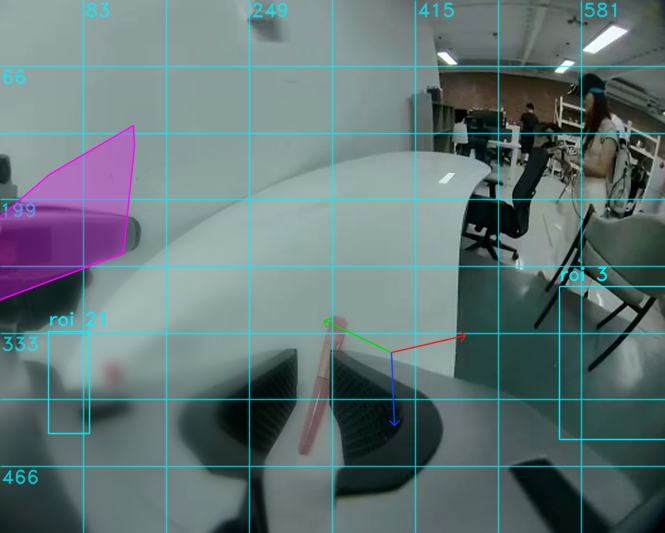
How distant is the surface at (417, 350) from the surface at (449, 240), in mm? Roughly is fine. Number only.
163
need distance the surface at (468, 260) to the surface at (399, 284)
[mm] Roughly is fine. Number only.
1346
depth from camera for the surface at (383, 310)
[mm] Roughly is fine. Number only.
178
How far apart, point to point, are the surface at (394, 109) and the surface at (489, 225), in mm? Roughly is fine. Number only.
1140
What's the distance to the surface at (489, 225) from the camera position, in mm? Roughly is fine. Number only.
1300
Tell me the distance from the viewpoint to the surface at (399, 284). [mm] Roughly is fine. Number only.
197
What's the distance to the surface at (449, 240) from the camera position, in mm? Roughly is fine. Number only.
237
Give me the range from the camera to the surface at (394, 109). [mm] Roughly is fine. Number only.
903
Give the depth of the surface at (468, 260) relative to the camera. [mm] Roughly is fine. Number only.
1211
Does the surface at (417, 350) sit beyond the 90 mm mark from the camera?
Yes
